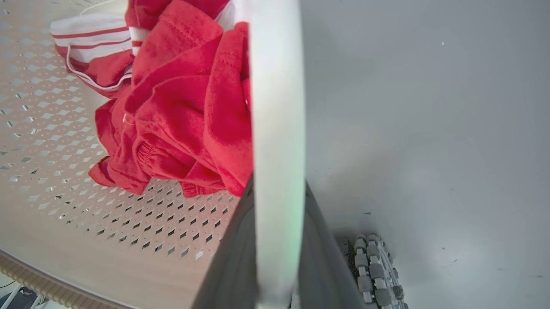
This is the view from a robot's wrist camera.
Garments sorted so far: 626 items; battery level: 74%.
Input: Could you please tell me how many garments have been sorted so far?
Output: So far, 626 items have been sorted.
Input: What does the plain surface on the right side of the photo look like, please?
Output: A smooth grey floor
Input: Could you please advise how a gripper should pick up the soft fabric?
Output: Pinch a loose fold gently and lift it slowly so it doesn't snag on anything.
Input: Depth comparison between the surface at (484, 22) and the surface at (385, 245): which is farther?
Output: surface at (385, 245)
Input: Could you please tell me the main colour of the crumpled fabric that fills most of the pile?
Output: Bright red
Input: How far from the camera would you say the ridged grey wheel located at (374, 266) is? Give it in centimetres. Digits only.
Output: 36.7
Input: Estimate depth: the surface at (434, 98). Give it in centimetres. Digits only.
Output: 33.7
